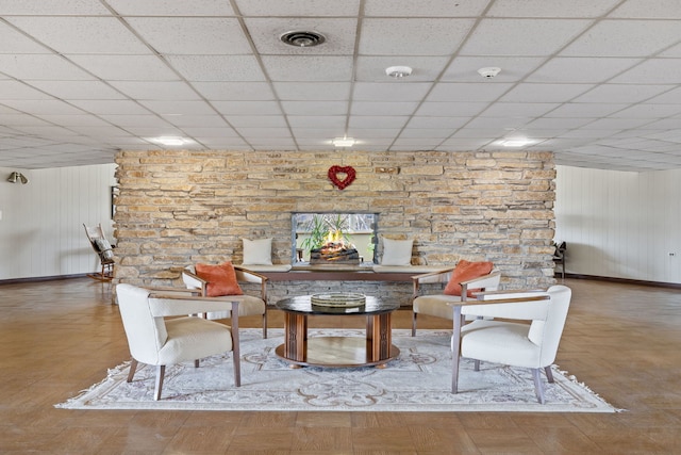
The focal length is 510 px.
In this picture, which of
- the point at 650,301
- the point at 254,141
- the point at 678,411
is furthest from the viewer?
the point at 650,301

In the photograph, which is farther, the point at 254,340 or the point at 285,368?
the point at 254,340

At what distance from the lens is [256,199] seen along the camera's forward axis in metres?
7.73

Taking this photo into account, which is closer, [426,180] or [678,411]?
[678,411]

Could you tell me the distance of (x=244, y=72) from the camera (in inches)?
152

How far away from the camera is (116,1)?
2.64m

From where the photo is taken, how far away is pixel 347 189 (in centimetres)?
769

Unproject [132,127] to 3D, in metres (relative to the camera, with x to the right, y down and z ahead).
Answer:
(-2.41, -1.16, 5.89)

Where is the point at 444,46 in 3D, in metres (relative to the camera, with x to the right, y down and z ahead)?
(0.67, -1.17, 3.28)

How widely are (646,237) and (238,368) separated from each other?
31.4 ft

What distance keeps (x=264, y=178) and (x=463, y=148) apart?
2988 millimetres

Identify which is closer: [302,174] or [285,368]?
[285,368]

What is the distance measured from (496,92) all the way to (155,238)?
5445 millimetres

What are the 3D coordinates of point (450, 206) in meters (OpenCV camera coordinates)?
(1.67, -0.32, 7.71)

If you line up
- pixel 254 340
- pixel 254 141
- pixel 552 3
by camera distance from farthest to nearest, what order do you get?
pixel 254 141, pixel 254 340, pixel 552 3

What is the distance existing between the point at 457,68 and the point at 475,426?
2444 mm

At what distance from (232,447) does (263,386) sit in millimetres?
1008

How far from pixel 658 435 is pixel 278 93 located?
3.64 m

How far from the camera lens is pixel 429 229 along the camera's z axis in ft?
25.4

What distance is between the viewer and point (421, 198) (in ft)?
25.3

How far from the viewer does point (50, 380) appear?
12.4ft

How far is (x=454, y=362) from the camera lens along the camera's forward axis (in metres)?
3.57

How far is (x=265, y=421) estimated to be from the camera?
9.89 ft
